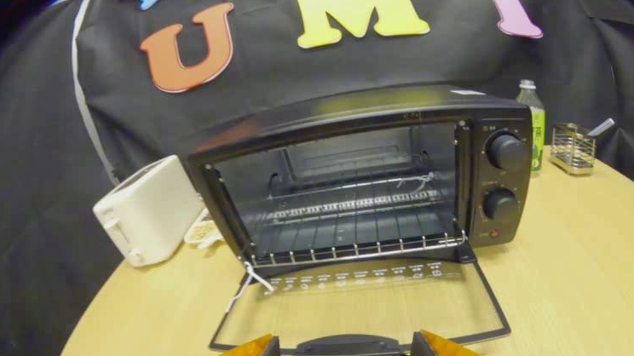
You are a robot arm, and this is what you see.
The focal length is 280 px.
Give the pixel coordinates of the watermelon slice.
No watermelon slice visible.
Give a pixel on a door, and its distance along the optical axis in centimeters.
(360,309), 23 centimetres
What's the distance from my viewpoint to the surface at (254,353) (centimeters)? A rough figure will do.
10
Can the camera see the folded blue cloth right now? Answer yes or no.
No.
